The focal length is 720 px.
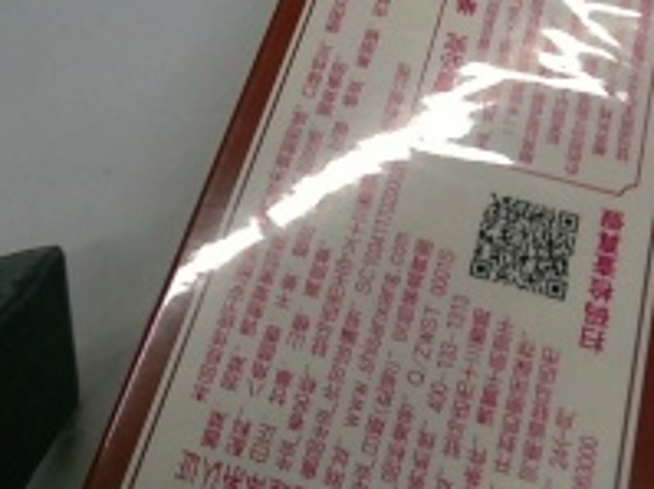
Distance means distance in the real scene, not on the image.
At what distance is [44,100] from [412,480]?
0.294 ft

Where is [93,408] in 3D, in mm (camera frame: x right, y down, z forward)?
(-33, 23, 100)

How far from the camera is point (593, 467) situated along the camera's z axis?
0.076 meters

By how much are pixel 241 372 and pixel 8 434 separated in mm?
25

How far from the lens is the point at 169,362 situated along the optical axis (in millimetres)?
79

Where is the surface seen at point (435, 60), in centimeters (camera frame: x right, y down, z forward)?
(1.4, -2.4, 9.4)

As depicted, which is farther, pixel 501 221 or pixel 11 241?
pixel 11 241

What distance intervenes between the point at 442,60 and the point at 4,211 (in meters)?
0.073

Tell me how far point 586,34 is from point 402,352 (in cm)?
5.0

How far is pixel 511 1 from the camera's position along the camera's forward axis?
0.097 metres

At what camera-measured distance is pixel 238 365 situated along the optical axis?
0.260ft

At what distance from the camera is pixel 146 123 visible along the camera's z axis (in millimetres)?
120

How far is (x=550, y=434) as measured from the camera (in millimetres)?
77

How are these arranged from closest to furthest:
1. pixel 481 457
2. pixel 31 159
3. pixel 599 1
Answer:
pixel 481 457, pixel 599 1, pixel 31 159

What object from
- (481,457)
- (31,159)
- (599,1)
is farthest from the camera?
(31,159)

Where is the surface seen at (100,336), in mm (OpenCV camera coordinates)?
(-34, 14, 107)

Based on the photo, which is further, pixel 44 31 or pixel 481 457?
pixel 44 31

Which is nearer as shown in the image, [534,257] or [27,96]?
[534,257]

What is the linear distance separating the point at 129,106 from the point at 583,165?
74 mm

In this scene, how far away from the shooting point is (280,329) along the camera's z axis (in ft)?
0.265

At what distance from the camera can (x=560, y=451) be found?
0.076 m

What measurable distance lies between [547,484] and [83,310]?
0.231 ft

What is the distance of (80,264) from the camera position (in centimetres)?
11.1
